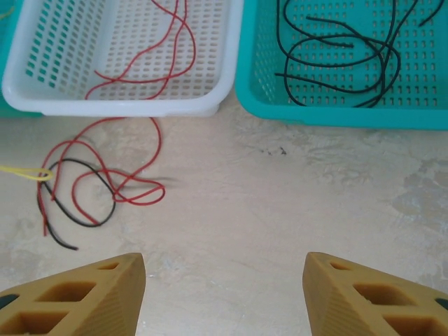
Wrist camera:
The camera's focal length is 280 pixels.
i need the depth for the white basket @ column 112, row 107
Roughly is fine. Say it as you would aloud. -> Twenty-seven centimetres
Camera-to-teal basket @ column 336, row 115 range? Roughly is fine. Say it as you would aloud. -> Twenty-three centimetres
How far does pixel column 156, row 325 lie from the point of view of this shot? Roughly is fine. Say it as you would aloud. -> Thirty-two centimetres
If you measured from the camera, how much farther would pixel column 104, row 144 be than pixel column 380, row 99? Roughly is fine. Say it as you would aloud. -> Six centimetres
